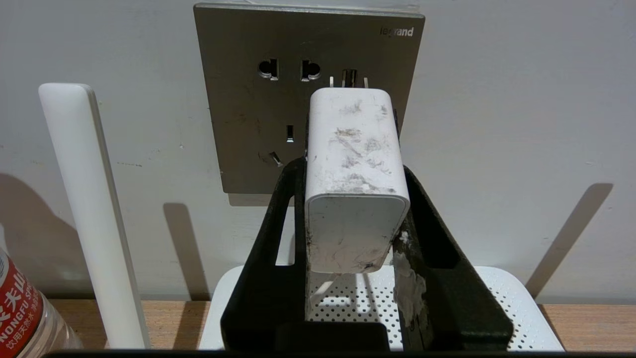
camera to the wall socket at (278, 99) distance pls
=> 5.3 inches
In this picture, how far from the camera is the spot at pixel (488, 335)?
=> 2.4 inches
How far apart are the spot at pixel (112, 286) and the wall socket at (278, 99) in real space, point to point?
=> 3.7 inches
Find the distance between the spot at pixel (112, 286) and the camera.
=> 4.5 inches
